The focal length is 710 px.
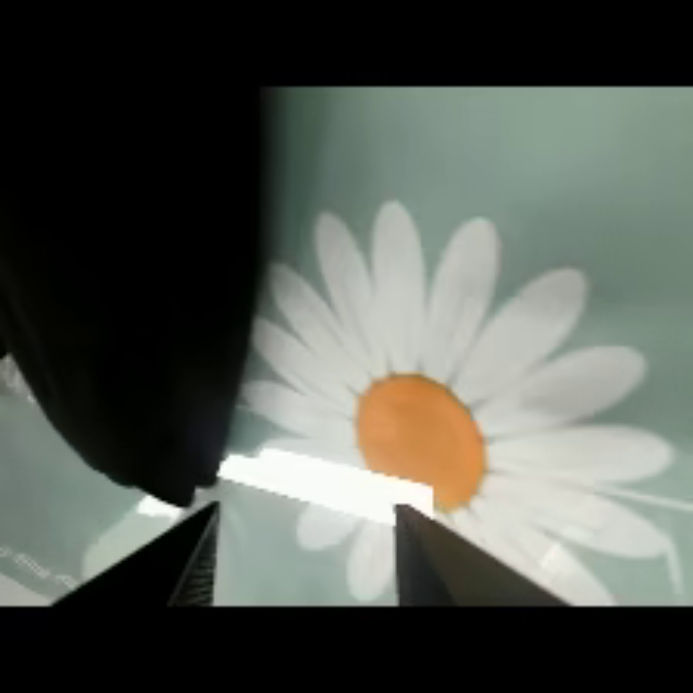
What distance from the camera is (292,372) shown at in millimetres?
219

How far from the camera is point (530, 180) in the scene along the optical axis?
0.494 feet

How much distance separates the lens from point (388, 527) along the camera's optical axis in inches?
8.55

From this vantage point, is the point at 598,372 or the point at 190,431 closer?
the point at 598,372

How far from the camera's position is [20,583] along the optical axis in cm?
42.3

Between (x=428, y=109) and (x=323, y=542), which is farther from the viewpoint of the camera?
(x=323, y=542)

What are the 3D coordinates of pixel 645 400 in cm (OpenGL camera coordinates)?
(7.5, -0.3, -15.5)

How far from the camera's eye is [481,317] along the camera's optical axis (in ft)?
0.563

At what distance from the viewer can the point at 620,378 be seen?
0.513 ft

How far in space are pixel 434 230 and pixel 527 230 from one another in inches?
0.88

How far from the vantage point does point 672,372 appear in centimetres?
14.9

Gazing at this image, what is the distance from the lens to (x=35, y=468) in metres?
0.355

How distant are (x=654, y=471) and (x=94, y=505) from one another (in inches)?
9.82

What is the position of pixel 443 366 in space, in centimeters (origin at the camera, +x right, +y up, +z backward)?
(3.7, 0.5, -18.3)

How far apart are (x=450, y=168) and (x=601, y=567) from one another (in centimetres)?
10.4

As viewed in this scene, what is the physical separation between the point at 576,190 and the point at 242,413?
0.132m

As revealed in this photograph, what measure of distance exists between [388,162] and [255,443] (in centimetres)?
11.0

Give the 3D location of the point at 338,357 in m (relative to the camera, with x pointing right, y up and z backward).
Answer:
(0.011, 0.008, -0.205)

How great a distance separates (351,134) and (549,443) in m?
0.090

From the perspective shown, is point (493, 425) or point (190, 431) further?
point (190, 431)

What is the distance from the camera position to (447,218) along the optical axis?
16.5 centimetres
